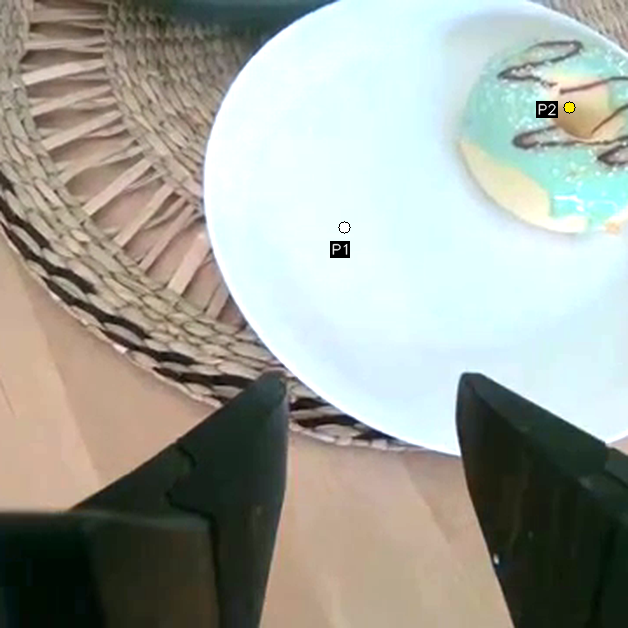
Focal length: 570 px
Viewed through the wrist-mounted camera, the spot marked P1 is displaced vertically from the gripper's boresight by 0.4 inches up.
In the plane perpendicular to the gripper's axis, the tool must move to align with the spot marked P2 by 3.3 inches right and 2.1 inches up.
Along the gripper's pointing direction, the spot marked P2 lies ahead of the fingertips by 5.5 inches.
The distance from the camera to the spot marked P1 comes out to 8.5 inches.
